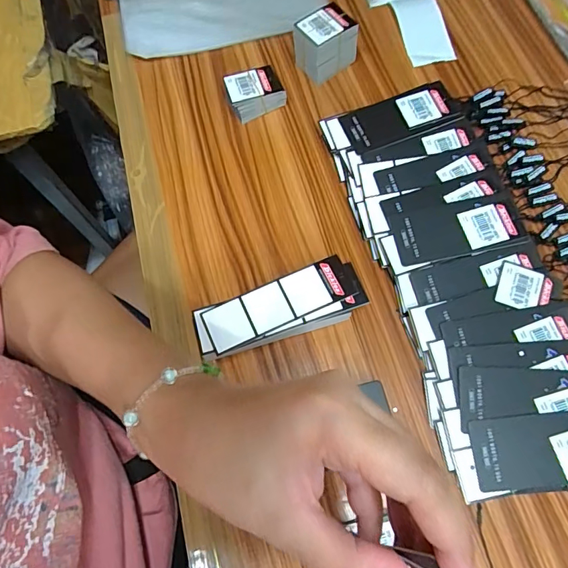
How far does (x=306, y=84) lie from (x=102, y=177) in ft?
1.158

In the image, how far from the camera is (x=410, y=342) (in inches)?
13.87

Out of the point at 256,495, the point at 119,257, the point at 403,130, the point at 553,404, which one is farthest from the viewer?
the point at 119,257

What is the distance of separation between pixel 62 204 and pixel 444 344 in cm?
56.5

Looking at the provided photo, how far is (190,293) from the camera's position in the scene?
1.232ft

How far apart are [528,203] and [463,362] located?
6.74 inches

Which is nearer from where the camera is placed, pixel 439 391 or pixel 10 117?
pixel 439 391

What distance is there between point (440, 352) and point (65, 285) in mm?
272

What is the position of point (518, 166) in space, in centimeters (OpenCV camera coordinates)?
(22.1, -11.1, 41.0)

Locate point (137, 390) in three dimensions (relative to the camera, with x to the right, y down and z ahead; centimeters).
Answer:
(-7.0, 5.1, 20.6)

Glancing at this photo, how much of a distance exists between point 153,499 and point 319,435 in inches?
12.44

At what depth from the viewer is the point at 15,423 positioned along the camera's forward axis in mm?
224

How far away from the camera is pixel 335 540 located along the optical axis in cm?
15.4

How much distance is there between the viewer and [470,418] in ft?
1.050

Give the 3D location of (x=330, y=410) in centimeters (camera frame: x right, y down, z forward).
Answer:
(1.6, 4.4, 15.1)

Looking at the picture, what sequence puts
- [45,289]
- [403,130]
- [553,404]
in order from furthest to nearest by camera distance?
1. [403,130]
2. [553,404]
3. [45,289]

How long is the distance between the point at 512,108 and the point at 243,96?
27.1cm

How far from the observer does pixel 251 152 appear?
0.429 metres

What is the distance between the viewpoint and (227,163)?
0.427 meters

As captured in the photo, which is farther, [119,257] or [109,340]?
[119,257]

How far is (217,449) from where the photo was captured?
0.168 metres

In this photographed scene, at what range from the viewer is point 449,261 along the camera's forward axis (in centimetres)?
36.2

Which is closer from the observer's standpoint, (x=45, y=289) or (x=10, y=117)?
(x=45, y=289)
